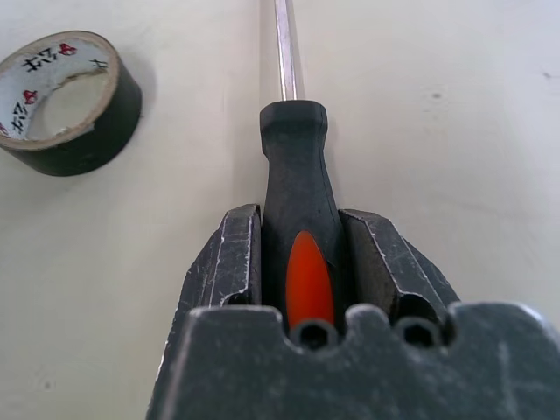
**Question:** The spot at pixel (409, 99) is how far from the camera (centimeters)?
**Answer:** 12.5

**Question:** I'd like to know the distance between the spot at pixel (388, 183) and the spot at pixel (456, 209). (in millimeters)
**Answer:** 22

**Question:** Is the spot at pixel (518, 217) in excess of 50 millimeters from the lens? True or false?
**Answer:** true

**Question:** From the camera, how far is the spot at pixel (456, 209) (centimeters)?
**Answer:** 10.8

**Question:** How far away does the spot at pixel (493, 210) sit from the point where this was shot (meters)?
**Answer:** 0.107

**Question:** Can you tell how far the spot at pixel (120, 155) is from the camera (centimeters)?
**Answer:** 12.1

